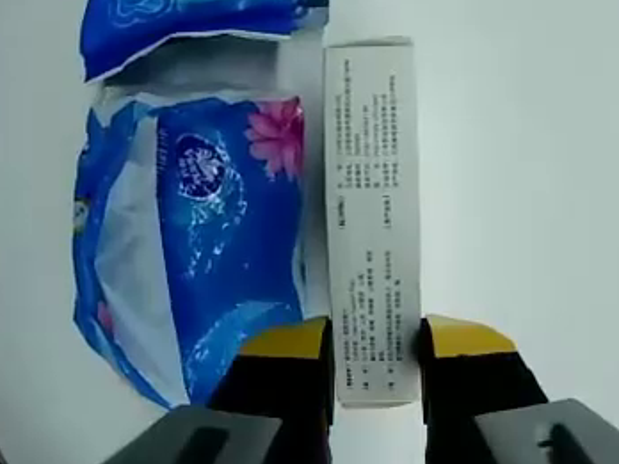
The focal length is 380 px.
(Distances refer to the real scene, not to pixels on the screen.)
(1) how far pixel column 541, row 294 from pixel column 141, row 132
Solution: I get 20.2cm.
(2) how far pixel column 584, row 223 from pixel column 523, row 232
Solution: I get 4.2cm.
(3) how far pixel column 353, row 304 from pixel column 392, row 344
Solution: I get 1.7cm.
(4) Depth of pixel column 392, row 344 from the viewer?
Solution: About 11.1cm.
(5) Ranking pixel column 114, row 313 and pixel column 541, row 294 by distance from the camera, which comes out farther?
Solution: Pixel column 541, row 294, by depth.
(6) please estimate depth for pixel column 353, row 304
Solution: It's roughly 11.3cm from the lens.
(7) checking depth order, pixel column 584, row 223 or pixel column 141, row 132 nearer the camera?
Solution: Looks like pixel column 141, row 132.
(8) Report the depth value at pixel column 523, row 232.
Solution: Roughly 16.9cm from the viewpoint.
